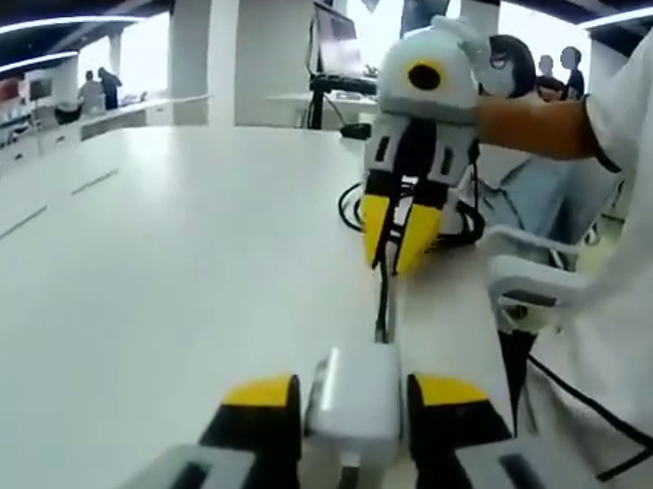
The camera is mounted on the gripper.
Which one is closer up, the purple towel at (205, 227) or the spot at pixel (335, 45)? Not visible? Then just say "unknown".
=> unknown
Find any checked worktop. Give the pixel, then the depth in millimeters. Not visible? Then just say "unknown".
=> unknown
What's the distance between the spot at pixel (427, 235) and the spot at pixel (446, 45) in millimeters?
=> approx. 136 mm
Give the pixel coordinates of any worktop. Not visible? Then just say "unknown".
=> (97, 279)
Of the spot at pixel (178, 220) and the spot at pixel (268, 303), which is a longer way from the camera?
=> the spot at pixel (178, 220)
